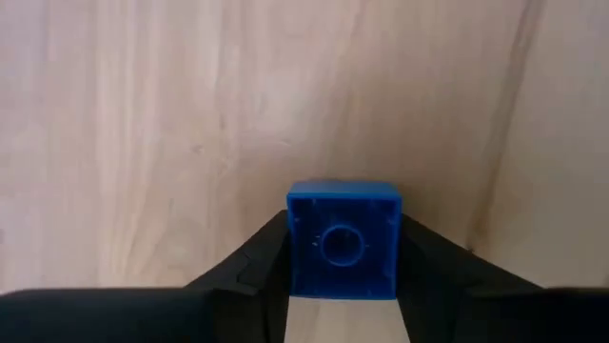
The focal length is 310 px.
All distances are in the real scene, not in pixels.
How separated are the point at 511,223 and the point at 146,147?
13.5 cm

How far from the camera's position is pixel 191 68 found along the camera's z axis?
0.108m

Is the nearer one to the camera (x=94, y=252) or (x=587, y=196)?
(x=587, y=196)

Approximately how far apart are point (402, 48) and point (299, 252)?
7.1 cm

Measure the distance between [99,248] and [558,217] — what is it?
17.5 centimetres

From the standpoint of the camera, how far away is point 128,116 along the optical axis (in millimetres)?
115

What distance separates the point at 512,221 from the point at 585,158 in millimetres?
29

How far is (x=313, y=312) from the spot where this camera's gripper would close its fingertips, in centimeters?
3.8

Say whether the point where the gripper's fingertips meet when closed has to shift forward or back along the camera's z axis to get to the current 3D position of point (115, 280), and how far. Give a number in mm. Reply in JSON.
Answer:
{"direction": "forward", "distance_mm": 21}

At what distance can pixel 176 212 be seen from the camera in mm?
120

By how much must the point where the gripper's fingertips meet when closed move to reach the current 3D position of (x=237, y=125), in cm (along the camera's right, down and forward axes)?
(-3.5, -3.7, 0.1)

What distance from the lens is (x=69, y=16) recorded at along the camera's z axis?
11.0 cm

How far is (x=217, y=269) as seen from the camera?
0.067 metres

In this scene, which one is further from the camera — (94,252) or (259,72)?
(94,252)

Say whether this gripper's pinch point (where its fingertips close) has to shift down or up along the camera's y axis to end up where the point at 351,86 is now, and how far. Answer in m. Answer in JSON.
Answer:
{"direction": "up", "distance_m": 0.048}

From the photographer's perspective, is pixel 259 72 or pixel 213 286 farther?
pixel 259 72

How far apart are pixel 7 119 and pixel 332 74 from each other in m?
0.130

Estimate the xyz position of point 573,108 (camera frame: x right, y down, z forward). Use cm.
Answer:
(8.3, -2.1, 9.6)

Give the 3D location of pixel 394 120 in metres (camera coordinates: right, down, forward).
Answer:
(0.029, -0.018, 0.103)

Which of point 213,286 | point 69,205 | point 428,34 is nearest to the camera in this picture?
point 213,286

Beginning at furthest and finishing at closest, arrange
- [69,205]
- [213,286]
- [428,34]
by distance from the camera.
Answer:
[69,205] → [428,34] → [213,286]

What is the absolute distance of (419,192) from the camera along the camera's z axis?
10.7 centimetres

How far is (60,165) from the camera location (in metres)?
0.123

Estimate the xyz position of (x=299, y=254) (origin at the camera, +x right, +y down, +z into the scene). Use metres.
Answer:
(-0.002, 0.023, 0.088)

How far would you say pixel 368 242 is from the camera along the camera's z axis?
0.291ft

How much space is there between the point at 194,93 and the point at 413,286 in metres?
0.094

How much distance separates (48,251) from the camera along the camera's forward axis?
132mm
